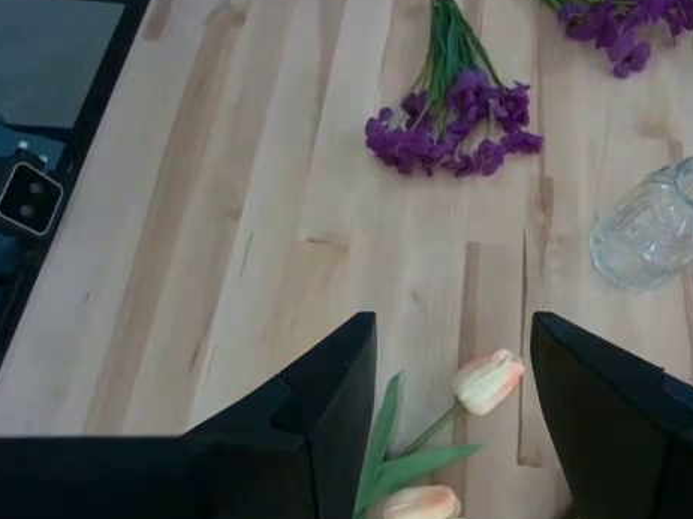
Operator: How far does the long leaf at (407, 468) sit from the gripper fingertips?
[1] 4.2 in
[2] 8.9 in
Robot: 2
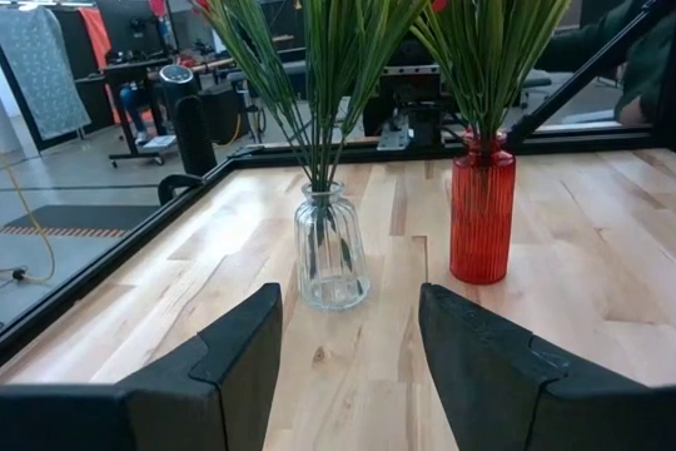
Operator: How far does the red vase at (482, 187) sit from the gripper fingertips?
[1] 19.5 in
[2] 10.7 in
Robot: 2
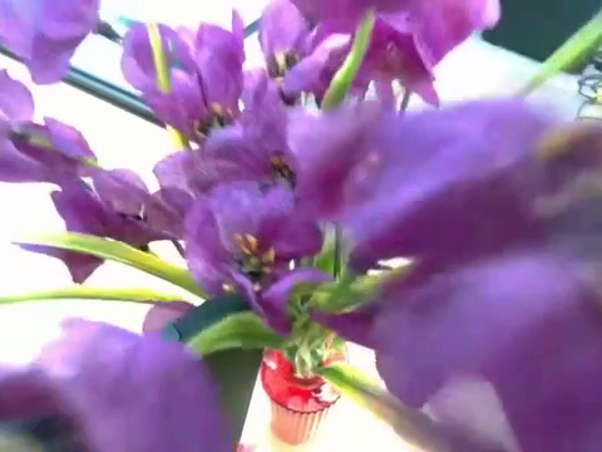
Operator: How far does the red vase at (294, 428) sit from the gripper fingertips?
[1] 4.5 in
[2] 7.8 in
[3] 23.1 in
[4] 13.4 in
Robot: 2
